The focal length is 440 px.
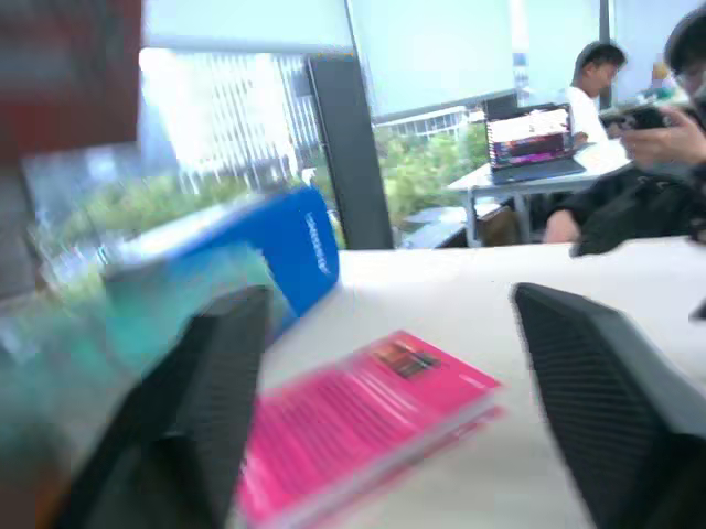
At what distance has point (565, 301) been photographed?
0.084 meters

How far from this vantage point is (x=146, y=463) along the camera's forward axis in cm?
6.0

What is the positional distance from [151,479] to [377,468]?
292mm

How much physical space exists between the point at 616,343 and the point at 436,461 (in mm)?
293

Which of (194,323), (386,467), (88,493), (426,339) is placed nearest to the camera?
(88,493)

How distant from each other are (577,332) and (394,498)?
0.898 feet

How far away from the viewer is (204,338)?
0.236 ft

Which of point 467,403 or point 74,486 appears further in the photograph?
point 467,403

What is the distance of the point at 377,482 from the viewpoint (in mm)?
315

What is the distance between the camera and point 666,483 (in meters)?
0.062

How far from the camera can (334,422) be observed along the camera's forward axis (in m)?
0.371

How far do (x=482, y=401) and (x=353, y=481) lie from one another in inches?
5.25

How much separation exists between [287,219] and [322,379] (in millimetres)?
203

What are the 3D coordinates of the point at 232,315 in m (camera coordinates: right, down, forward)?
(-0.022, 0.009, 0.080)

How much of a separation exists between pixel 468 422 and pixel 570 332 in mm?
311

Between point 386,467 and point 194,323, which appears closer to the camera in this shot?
point 194,323

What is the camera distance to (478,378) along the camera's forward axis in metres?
0.401

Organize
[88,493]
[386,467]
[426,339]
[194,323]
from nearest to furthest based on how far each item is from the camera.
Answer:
1. [88,493]
2. [194,323]
3. [386,467]
4. [426,339]

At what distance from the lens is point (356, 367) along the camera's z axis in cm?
44.8

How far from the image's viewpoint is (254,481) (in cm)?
32.6

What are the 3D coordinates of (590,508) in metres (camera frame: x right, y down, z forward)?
(0.041, 0.042, 0.074)

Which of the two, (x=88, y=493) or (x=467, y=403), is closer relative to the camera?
(x=88, y=493)

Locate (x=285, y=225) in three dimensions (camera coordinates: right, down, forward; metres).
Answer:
(-0.083, -0.050, 0.531)
